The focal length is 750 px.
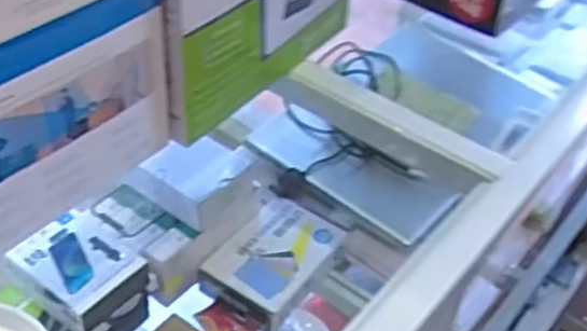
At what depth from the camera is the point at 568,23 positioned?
1.192 meters

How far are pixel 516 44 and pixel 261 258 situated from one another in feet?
1.931

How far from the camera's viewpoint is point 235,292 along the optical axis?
784mm

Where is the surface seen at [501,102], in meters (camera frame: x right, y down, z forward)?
(0.282, -0.085, 1.015)

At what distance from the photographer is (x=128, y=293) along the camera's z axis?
0.700 m

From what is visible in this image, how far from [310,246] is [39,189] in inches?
14.56

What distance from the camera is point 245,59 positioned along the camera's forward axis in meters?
0.613

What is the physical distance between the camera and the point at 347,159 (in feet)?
2.977

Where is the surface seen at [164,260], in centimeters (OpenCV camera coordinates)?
(-12.9, 9.4, 74.6)

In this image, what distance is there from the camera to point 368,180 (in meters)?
0.901

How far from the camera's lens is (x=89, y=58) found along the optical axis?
1.609 ft

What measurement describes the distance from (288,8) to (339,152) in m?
0.324

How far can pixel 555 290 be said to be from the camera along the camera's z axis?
1.439 m

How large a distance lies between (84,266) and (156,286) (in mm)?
73

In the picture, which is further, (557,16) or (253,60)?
(557,16)

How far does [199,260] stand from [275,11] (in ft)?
0.992

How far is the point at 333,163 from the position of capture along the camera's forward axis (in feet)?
2.959

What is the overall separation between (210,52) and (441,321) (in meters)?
0.383

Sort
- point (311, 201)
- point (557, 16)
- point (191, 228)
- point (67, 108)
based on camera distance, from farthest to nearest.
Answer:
1. point (557, 16)
2. point (311, 201)
3. point (191, 228)
4. point (67, 108)

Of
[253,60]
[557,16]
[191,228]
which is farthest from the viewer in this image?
[557,16]

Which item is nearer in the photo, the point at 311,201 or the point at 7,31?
the point at 7,31

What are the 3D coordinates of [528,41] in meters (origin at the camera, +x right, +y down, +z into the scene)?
(0.358, -0.189, 1.139)

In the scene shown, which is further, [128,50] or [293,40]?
[293,40]
